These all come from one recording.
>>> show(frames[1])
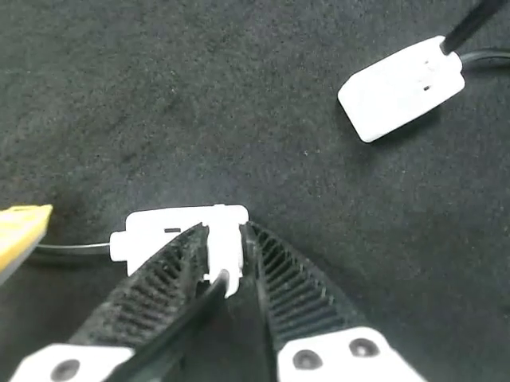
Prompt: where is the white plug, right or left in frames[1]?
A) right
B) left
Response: A)

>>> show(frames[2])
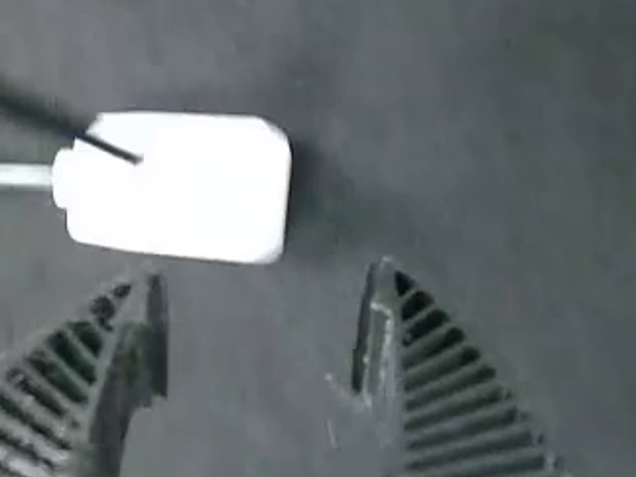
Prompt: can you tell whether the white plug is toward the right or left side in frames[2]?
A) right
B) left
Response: B)

